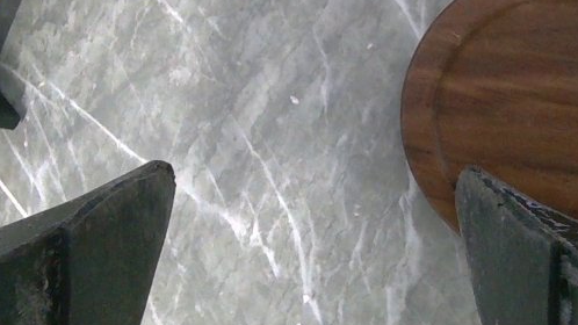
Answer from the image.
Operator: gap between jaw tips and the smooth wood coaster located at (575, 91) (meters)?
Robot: 0.078 m.
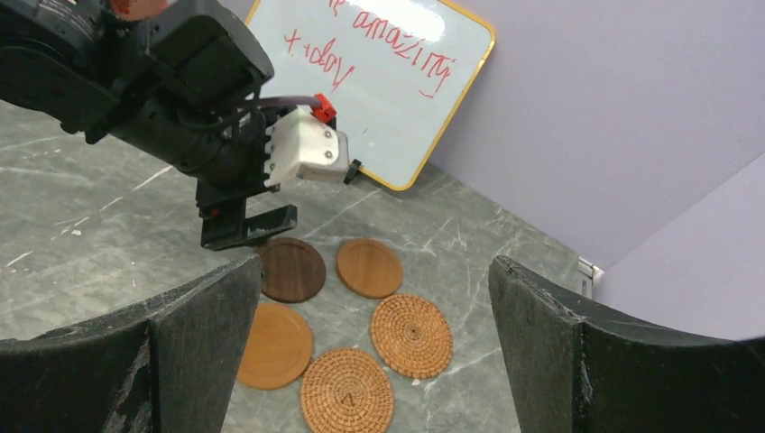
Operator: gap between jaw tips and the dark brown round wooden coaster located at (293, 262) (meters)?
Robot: 0.346 m.
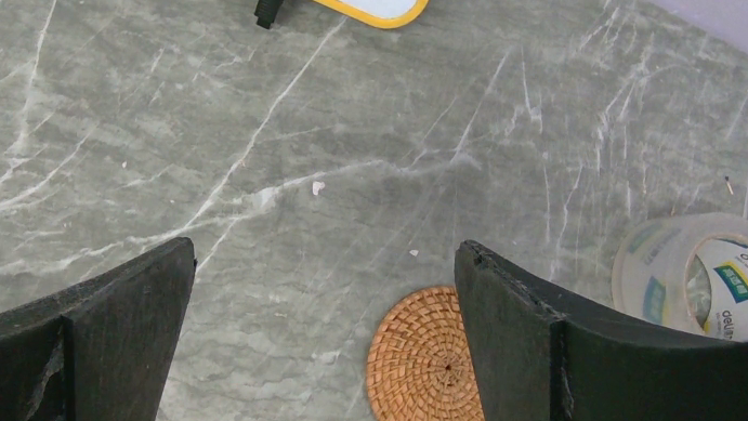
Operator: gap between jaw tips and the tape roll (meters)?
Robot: 0.363 m.
